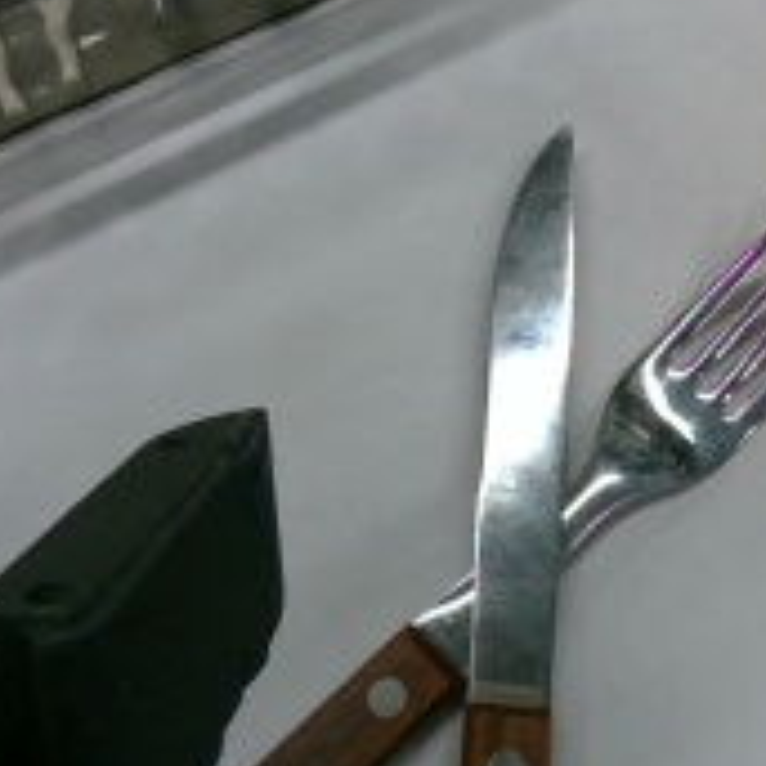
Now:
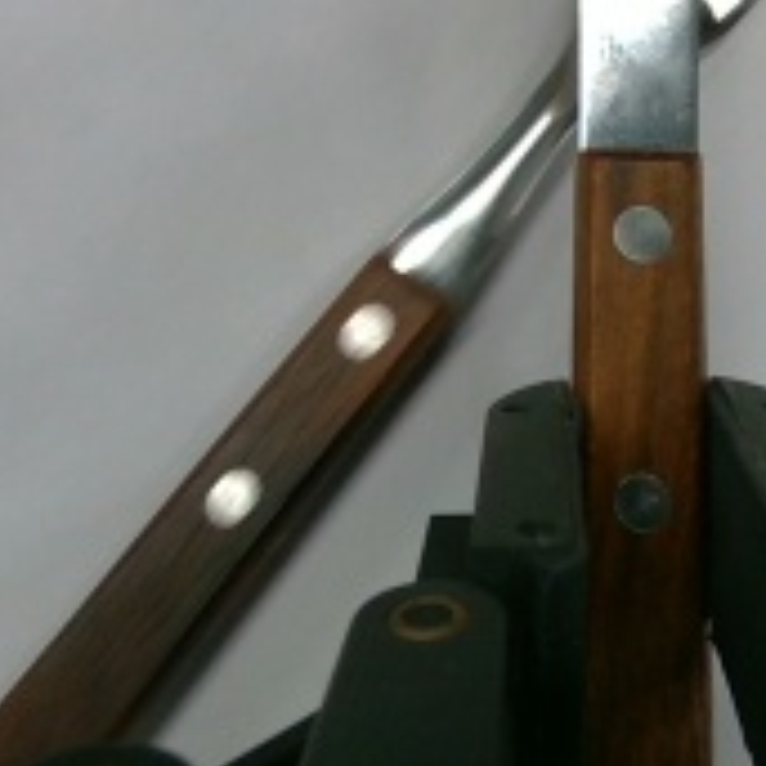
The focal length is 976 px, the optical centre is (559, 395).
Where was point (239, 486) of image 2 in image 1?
out of view
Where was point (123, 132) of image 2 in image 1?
hidden
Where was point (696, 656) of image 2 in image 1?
out of view
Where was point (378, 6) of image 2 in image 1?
[437, 412]
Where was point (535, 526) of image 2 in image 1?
on the gripper
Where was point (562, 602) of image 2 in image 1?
out of view
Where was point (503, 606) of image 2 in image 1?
on the gripper
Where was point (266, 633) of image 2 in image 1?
out of view
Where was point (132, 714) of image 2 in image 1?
out of view
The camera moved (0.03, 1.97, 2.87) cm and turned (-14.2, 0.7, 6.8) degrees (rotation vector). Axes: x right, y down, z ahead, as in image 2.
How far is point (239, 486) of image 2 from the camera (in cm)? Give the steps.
In image 1: out of view, so can't triangulate
Depth ~ 12.4 cm
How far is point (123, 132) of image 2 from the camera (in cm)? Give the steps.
In image 1: hidden, so can't triangulate
Depth ~ 13.6 cm
